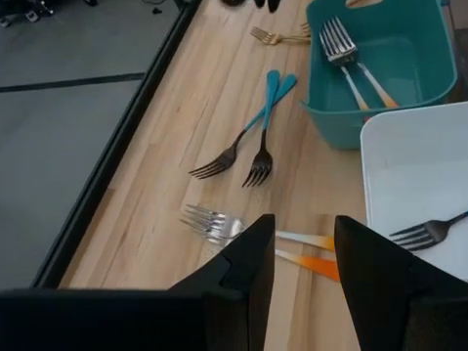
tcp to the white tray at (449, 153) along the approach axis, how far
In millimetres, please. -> approximately 199 millimetres
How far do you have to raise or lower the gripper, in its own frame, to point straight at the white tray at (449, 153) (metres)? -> 0.027 metres down
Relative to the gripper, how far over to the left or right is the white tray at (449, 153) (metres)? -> 0.152 metres right
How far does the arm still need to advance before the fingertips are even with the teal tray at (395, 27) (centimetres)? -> approximately 36.3 centimetres
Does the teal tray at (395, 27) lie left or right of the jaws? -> right
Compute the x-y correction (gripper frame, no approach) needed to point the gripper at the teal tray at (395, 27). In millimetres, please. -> 139 millimetres right and 100 millimetres up
